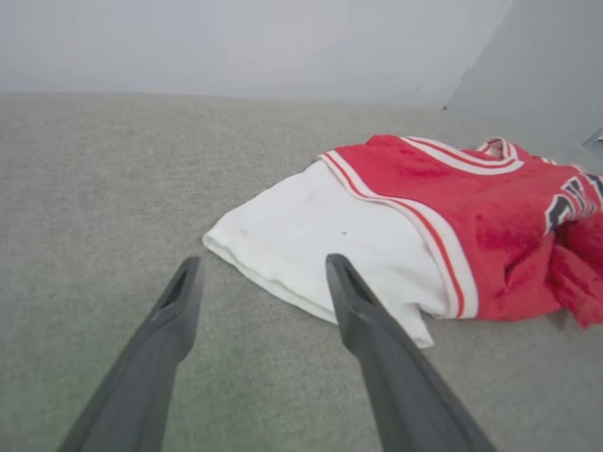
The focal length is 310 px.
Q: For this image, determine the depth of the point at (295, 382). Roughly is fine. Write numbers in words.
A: Fifteen centimetres.
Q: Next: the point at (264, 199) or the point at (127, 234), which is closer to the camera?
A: The point at (127, 234).
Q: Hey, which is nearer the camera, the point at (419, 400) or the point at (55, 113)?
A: The point at (419, 400).
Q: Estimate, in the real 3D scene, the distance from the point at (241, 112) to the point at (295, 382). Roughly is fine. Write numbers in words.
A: Twenty-four centimetres.
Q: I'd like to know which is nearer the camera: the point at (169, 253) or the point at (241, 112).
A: The point at (169, 253).
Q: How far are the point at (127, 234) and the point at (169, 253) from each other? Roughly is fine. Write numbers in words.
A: Three centimetres.
